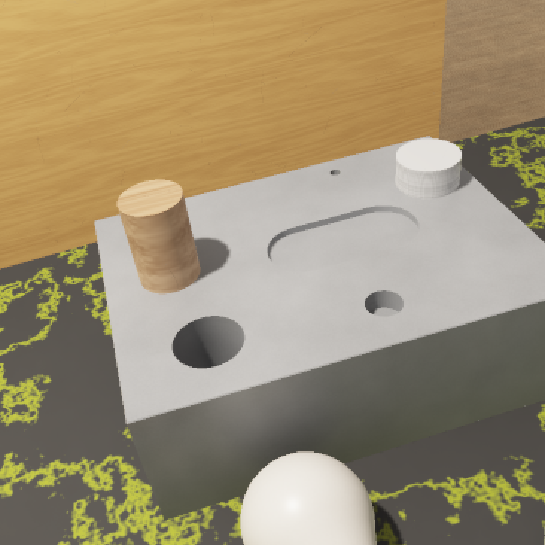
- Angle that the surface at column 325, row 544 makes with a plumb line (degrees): 61 degrees
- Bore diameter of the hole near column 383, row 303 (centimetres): 1.7 cm
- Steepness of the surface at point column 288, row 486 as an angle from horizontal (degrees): 12 degrees
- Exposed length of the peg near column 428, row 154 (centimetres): 1.6 cm
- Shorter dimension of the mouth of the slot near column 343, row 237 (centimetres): 3.7 cm
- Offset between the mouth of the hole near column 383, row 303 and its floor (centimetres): 1.0 cm
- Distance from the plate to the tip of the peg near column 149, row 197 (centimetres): 4.4 cm
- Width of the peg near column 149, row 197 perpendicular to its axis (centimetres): 3.0 cm
